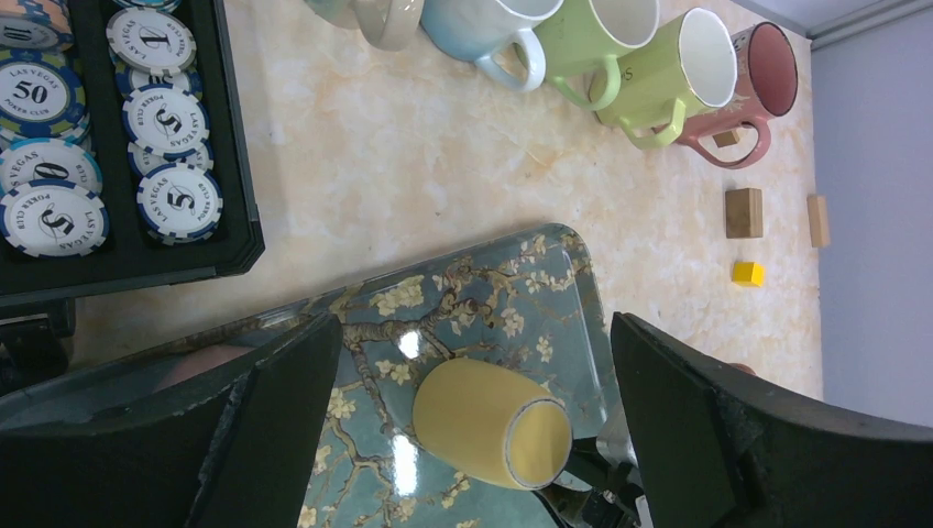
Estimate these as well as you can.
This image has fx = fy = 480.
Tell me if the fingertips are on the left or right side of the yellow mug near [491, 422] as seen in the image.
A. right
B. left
B
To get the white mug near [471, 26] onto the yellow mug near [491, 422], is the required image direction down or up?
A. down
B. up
A
